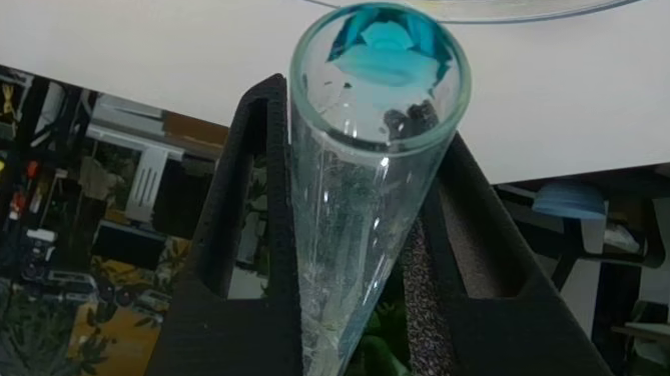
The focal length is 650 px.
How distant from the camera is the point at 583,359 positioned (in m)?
0.077

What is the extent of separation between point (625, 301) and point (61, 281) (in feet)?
7.962

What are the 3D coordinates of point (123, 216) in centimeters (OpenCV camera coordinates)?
(-88.2, 11.7, 265.3)

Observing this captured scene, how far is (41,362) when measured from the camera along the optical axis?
3.089 m

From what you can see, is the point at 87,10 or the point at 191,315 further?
the point at 87,10

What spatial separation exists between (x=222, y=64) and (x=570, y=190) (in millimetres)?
1797

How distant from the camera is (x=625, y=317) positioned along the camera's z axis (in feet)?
9.972

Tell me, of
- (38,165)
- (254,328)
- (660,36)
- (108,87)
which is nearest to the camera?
(254,328)

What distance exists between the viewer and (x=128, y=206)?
266.7cm

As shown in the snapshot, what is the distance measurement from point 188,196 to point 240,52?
2.586m

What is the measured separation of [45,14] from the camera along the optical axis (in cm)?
30.2

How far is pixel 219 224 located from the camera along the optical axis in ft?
0.314

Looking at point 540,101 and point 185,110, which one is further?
point 185,110

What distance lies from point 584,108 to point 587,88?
2.5 cm

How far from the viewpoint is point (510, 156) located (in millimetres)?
376

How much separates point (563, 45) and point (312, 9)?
85 mm

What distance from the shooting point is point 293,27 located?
0.248m

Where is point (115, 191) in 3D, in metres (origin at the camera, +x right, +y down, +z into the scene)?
(-0.914, 0.014, 2.637)

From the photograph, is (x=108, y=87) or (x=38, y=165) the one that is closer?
(x=108, y=87)

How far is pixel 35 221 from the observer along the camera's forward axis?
91.85 inches

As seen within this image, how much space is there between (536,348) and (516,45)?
0.530 feet

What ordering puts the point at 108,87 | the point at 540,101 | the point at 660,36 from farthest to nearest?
the point at 108,87, the point at 540,101, the point at 660,36

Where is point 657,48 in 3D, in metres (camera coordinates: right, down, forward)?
(0.097, -0.043, 0.199)
